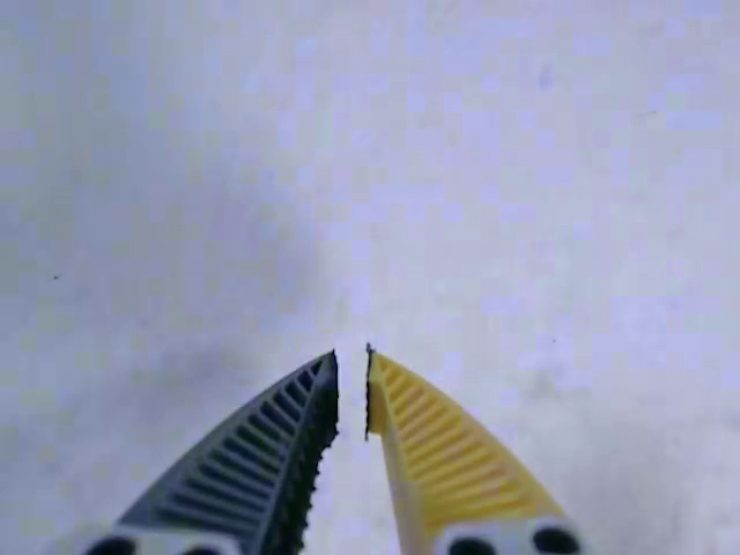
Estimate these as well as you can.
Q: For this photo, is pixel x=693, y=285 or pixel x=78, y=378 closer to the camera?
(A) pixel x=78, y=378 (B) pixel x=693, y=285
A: (A)
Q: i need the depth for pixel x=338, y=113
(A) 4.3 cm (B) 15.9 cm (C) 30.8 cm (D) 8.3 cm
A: (B)
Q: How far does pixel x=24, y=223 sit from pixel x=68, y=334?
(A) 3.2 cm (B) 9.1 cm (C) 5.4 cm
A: (A)
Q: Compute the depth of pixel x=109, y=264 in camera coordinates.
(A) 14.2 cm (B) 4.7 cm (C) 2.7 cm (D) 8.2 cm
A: (A)
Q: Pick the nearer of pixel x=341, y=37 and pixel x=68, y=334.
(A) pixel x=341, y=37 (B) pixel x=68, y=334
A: (B)
